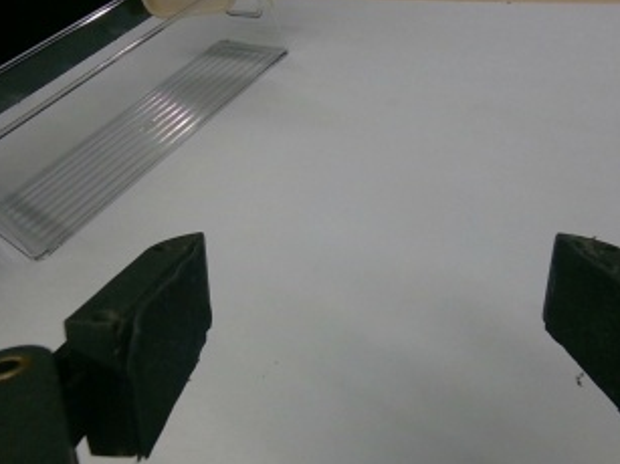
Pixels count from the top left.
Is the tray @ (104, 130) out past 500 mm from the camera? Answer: no
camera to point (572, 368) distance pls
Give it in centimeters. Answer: 14.8 cm
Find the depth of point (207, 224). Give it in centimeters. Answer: 25.5 cm
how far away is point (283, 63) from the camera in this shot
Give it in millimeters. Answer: 360 mm
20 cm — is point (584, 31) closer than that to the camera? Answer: no
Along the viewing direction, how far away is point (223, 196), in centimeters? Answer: 26.8 cm
